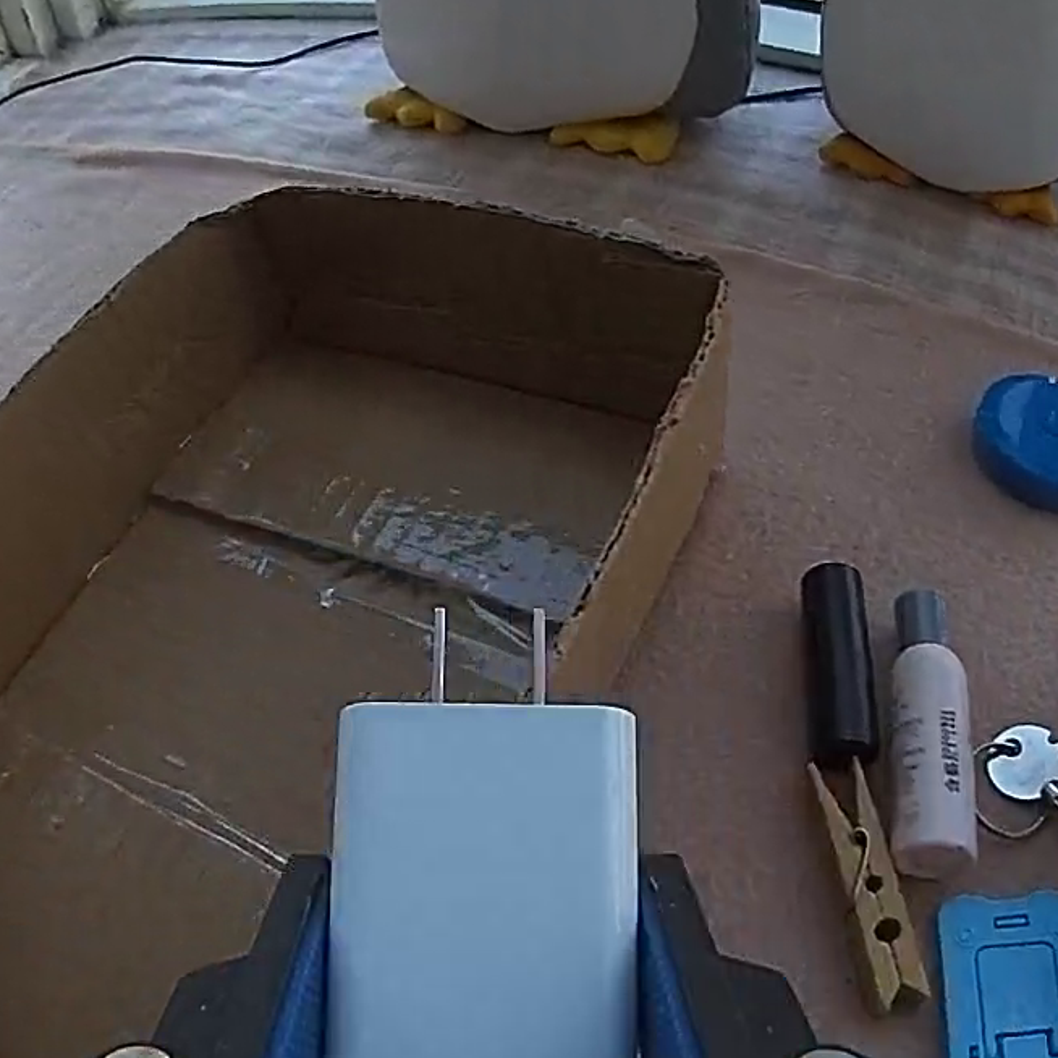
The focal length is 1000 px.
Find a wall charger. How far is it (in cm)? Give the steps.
Position in the image: (479, 981)
Edge pixels: (332, 858), (636, 863)
Span in pixels = √((636 − 332)² + (863 − 858)²) = 304 px
Actual span ≈ 3.3 cm
Distance = focal length × actual span / span in pixels = 1000 × 3.3 / 304 = 10.9 cm
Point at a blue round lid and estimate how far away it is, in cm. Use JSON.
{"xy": [1045, 440], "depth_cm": 25.9}
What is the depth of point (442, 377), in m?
0.310
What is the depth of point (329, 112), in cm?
45.1
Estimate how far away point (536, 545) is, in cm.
26.5
